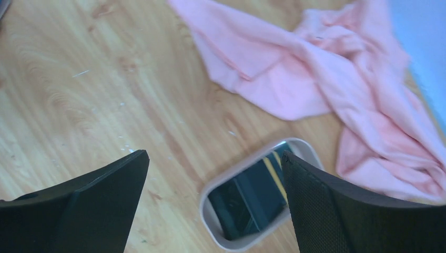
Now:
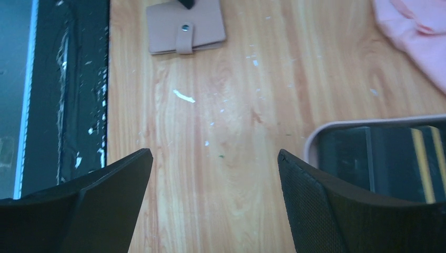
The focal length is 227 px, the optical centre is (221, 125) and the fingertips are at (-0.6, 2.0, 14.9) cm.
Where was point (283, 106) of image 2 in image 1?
[172, 177]
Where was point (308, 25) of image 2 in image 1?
[161, 97]
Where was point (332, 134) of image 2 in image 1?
[217, 189]
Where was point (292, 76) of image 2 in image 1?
[168, 149]
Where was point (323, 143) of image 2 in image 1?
[213, 197]
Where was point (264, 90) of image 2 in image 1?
[152, 172]
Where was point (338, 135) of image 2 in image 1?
[220, 188]
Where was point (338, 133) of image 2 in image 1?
[219, 188]
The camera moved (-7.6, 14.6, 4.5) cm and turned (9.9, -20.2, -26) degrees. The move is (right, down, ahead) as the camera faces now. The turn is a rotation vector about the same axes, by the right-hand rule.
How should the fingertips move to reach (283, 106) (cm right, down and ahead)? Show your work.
Same point in image 1: (172, 177)
Lens distortion: small
Corrected for the turn = (172, 177) rotated by (-9.9, 20.2, 26) degrees = (223, 207)
Parallax in y = 207 - 106 = 101 px
Pixels from centre = 207 - 125 = 82 px
Depth = (focal length * move down - pixels from centre * move ahead) / parallax = (227 * 14.6 - 82 * 4.5) / 101 = (3314.2 - 369) / 101 = 2945.2 / 101 = 29.2 cm
Right of the camera: about 8.1 cm
Down from the camera: about -2.4 cm
From the fingertips = (right, down, depth) - fingertips = (8.1, -2.4, 29.2) - (-0.6, 2.0, 14.9) = (8.7, -4.4, 14.3) cm
If I closed now, would that point be between the fingertips? no
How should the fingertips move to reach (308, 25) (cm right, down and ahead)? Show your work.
Same point in image 1: (161, 97)
Lens distortion: small
Corrected for the turn = (161, 97) rotated by (-9.9, 20.2, 26) degrees = (249, 131)
Parallax in y = 131 - 25 = 106 px
Pixels from centre = 131 - 125 = 6 px
Depth = (focal length * move down - pixels from centre * move ahead) / parallax = (227 * 14.6 - 6 * 4.5) / 106 = (3314.2 - 27) / 106 = 3287.2 / 106 = 31.0 cm
Right of the camera: about 12.1 cm
Down from the camera: about -13.7 cm
From the fingertips = (right, down, depth) - fingertips = (12.1, -13.7, 31.0) - (-0.6, 2.0, 14.9) = (12.7, -15.7, 16.1) cm
If I closed now, would that point be between the fingertips? no
